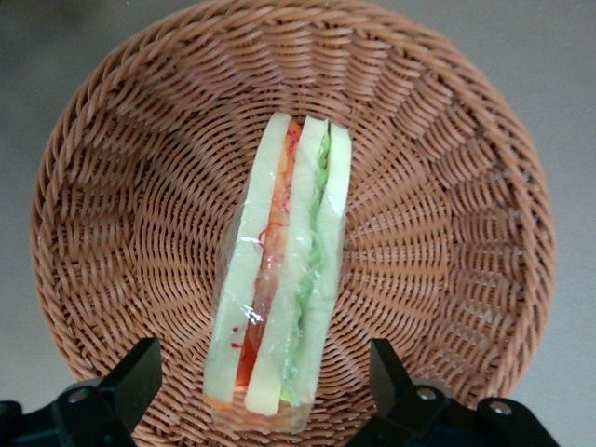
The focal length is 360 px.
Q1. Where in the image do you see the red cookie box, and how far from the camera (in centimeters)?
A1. red cookie box not visible

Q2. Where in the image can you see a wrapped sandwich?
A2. (x=285, y=269)

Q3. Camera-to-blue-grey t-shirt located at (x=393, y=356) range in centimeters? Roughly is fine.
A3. no blue-grey t-shirt in view

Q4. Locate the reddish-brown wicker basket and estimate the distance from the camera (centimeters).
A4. (x=120, y=206), 24 cm

